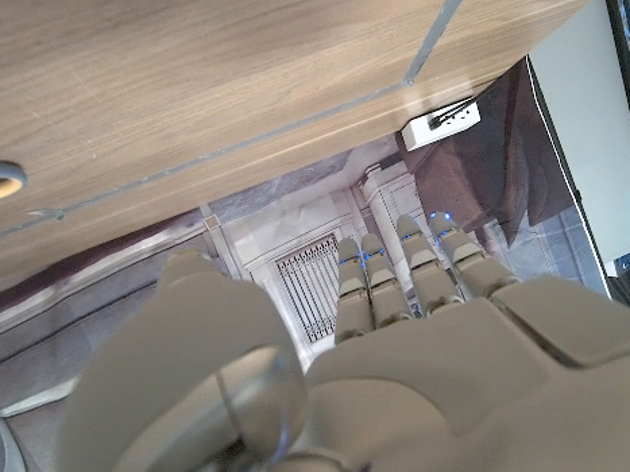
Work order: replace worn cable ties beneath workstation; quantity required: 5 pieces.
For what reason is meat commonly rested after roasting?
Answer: Resting allows the juices to redistribute, so that less liquid is lost when the meat is carved.
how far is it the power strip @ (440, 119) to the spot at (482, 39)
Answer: ~22.4 cm
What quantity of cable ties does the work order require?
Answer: 5 pieces
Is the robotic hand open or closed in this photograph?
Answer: The robotic hand is open, with its fingers extended.
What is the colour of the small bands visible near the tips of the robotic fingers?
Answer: Blue
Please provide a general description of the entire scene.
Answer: A jointed robotic hand reaches in from the bottom of the view, beneath a wood-grain surface that crosses the top at an angle. Behind the fingers are pale, panelled shapes with a slatted grille, and dark draped material appears towards the right. A white power strip with a dark cable lies near the edge of the wood-grain surface.
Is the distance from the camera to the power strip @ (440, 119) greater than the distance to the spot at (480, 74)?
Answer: yes
